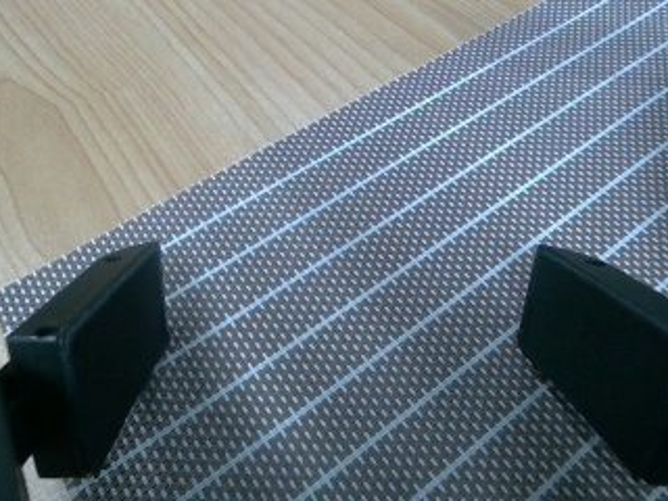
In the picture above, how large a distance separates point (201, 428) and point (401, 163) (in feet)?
0.272

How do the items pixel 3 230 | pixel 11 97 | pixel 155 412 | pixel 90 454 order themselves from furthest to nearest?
1. pixel 11 97
2. pixel 3 230
3. pixel 155 412
4. pixel 90 454

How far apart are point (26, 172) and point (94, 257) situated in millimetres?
38

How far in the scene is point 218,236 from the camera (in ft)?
0.366

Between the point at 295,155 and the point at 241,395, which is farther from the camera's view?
the point at 295,155

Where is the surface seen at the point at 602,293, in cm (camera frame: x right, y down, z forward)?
(4.1, 0.7, 7.3)

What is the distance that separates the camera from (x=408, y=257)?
111 millimetres

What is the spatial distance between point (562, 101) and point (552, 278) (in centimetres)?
8.0

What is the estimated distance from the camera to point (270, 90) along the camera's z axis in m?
0.140

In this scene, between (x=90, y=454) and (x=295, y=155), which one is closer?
(x=90, y=454)

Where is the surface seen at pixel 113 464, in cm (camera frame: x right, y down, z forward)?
(-4.3, 4.2, 8.5)

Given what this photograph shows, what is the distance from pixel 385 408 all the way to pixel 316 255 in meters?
0.038

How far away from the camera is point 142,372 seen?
0.077m

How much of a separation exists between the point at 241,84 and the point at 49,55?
6.7cm

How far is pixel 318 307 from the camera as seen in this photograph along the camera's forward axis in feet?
0.341

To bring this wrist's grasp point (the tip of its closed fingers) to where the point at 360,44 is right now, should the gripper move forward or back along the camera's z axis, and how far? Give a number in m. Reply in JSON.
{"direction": "forward", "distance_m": 0.039}

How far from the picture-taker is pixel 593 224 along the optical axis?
0.119m

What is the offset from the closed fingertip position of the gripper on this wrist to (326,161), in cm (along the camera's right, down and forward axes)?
(-0.2, -3.3, 1.1)

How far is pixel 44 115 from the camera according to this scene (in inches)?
5.13

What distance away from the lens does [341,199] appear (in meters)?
0.118

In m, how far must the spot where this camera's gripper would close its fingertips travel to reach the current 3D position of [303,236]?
0.014

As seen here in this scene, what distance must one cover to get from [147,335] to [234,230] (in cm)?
4.0

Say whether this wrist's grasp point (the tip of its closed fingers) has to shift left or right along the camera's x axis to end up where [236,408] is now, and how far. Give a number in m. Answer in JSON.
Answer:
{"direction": "left", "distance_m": 0.020}

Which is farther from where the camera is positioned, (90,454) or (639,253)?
(639,253)

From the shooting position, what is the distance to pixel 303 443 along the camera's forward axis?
9.0cm

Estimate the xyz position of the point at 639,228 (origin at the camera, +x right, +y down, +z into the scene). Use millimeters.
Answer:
(76, -5, 119)

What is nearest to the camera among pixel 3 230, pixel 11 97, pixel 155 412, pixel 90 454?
pixel 90 454
